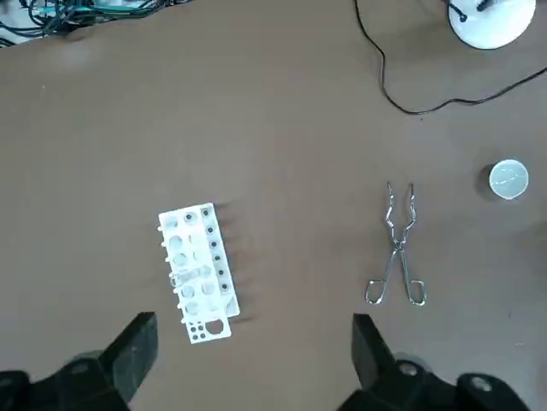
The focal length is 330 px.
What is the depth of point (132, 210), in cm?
63.7
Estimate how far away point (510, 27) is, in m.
0.562
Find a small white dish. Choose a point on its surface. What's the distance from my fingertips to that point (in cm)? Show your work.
Where the fingertips would meet: at (257, 318), depth ~ 15.6 cm
Small white dish: at (509, 177), depth ~ 57.4 cm
Ahead = object depth - fingertip depth = 57.4 - 15.6 = 41.8 cm
Right of the fingertips ~ 41.8 cm
Down from the fingertips ~ -10.7 cm
Straight-line distance = sqrt(ahead**2 + right**2 + down**2) = sqrt(41.8**2 + 41.8**2 + (-10.7)**2) = 60.1 cm
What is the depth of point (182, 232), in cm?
53.7
